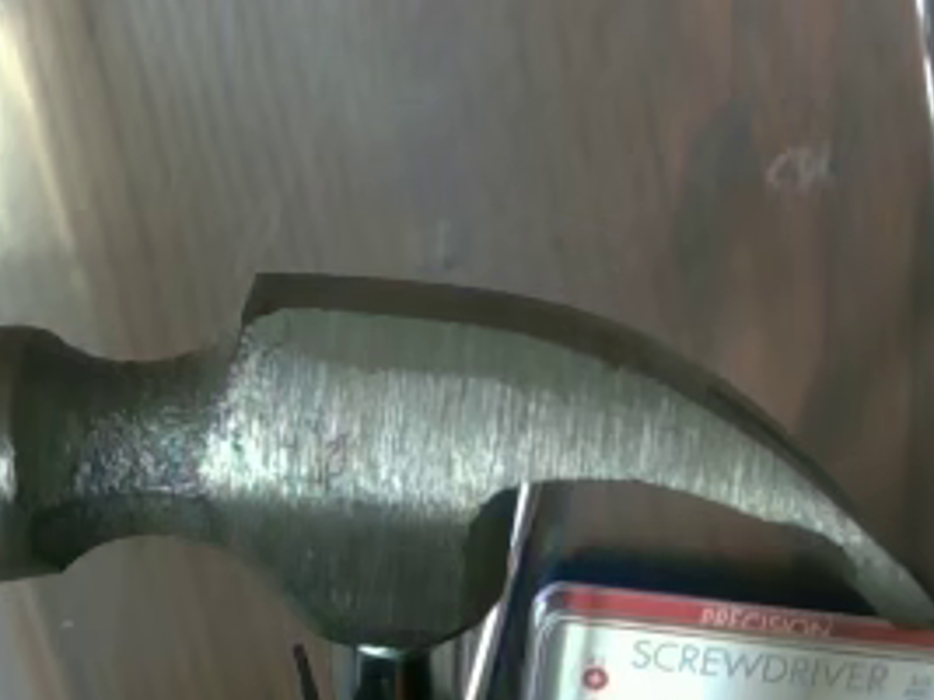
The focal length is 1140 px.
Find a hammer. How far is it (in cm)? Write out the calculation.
Position in the image: (330, 446)
Endpoints: (398, 653), (435, 288)
Span in pixels = sqrt((435 - 398)^2 + (653 - 288)^2) = 367 px
Real span ≈ 2.7 cm
Depth = focal length * real span / span in pixels = 1140 * 2.7 / 367 = 8.4 cm
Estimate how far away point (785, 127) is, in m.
0.168
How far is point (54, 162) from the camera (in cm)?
18.1
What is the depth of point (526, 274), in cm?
17.8
